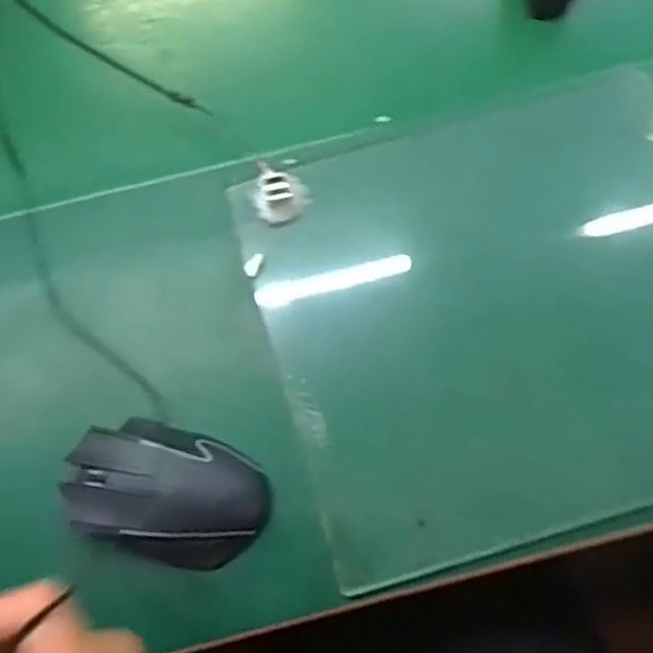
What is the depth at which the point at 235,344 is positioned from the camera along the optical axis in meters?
0.48

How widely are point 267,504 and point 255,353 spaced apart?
9.6 centimetres

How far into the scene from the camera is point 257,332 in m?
0.48

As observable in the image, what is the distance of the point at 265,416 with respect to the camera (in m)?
0.47

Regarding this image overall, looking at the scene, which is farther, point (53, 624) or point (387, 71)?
point (387, 71)

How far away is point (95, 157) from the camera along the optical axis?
61.3 cm

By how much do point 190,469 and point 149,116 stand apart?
34.7 cm

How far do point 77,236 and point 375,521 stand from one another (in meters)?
0.27

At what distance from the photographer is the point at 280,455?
457 millimetres

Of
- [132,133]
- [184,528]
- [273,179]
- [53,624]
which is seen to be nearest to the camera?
[53,624]

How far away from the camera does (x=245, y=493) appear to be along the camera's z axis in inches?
16.96

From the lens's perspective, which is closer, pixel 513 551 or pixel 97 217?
pixel 513 551

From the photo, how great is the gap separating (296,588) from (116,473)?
126mm

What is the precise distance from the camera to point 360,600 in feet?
1.41

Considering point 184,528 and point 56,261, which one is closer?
point 184,528

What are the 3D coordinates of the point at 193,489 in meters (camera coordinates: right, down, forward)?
(-0.075, 0.092, 0.412)

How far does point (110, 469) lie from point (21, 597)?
137mm

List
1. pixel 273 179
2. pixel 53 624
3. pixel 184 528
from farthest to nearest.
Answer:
pixel 273 179
pixel 184 528
pixel 53 624

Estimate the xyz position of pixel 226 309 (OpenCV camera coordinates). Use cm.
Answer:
(-6.6, -1.1, 48.6)

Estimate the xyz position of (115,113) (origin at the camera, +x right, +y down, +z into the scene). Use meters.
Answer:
(-0.176, -0.178, 0.613)

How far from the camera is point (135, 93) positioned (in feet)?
2.02

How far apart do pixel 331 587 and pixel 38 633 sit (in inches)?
7.53

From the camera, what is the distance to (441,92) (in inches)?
27.30
